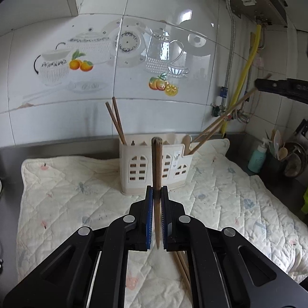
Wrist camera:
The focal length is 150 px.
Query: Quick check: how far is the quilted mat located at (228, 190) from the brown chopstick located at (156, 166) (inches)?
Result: About 16.0 in apart.
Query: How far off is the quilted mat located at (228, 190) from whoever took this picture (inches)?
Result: Maybe 16.6 in.
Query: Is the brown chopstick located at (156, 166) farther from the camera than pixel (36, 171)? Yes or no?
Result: No.
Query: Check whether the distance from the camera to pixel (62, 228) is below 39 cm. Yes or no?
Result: Yes.
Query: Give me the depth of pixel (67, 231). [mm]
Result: Maybe 238 mm.
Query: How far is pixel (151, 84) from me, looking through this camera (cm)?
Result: The camera is 38.9 cm from pixel (151, 84).
